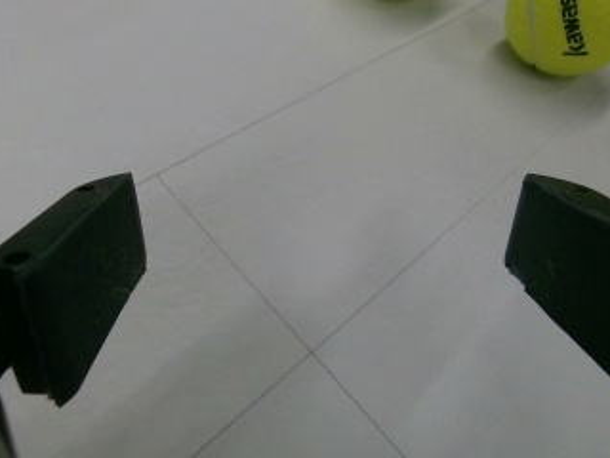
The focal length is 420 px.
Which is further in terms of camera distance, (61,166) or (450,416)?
(61,166)

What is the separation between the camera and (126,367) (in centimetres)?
12.4

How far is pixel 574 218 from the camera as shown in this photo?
77 millimetres

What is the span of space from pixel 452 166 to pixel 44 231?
0.522ft

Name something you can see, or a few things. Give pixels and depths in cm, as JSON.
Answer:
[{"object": "printed tennis ball", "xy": [582, 33], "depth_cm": 19.1}]

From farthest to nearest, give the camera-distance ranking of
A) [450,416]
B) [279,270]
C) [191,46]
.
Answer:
[191,46] > [279,270] > [450,416]

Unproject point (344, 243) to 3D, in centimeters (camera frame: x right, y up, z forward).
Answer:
(1.5, -0.5, 15.5)

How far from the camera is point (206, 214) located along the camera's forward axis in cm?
15.7

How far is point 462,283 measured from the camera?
0.149 m

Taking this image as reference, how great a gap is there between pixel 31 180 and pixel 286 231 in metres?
0.102

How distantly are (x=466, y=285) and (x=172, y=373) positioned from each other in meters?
0.104

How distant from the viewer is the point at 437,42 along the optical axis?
236mm

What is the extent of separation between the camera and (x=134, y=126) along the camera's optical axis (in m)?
0.179

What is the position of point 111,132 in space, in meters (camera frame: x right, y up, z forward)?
(-0.083, 0.041, 0.176)

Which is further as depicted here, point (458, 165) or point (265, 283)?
point (458, 165)

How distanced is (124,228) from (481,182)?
14.7 centimetres

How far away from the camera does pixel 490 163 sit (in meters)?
0.185

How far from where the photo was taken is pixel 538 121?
205mm
